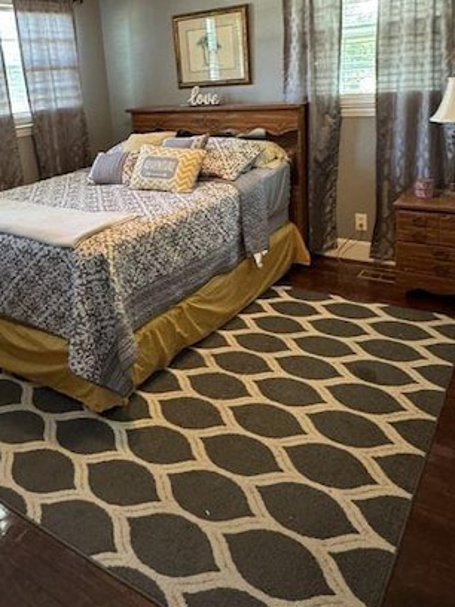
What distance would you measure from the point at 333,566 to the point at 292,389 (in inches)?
34.0

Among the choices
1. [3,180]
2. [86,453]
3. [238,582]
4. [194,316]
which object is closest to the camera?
[238,582]

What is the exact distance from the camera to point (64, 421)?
237 centimetres

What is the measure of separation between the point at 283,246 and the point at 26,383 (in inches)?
76.6

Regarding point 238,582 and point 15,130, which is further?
point 15,130

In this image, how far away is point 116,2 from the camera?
4.07 metres

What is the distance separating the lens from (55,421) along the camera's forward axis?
2.37 m

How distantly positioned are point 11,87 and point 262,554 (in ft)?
11.9

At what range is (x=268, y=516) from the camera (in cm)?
193

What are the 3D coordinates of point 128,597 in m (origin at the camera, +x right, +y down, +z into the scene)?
(-0.31, 0.84, 1.68)

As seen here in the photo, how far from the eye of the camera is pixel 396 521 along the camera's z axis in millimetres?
1913

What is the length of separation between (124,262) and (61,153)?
2386mm

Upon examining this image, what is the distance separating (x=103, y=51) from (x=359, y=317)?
11.2ft

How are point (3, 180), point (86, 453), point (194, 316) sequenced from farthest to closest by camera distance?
point (3, 180)
point (194, 316)
point (86, 453)

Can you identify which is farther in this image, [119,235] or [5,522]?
[119,235]

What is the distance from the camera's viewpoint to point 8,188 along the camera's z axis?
370 centimetres

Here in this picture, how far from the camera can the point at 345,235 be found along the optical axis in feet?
13.0

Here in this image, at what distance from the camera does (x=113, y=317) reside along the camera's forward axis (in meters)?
2.18

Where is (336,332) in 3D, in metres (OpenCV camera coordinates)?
(0.60, 0.11, 2.98)

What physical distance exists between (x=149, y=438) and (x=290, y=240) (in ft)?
6.46

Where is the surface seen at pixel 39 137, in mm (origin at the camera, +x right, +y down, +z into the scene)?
(-1592, -1415, 3855)

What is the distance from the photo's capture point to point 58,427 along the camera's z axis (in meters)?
2.33

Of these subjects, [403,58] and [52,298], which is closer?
[52,298]
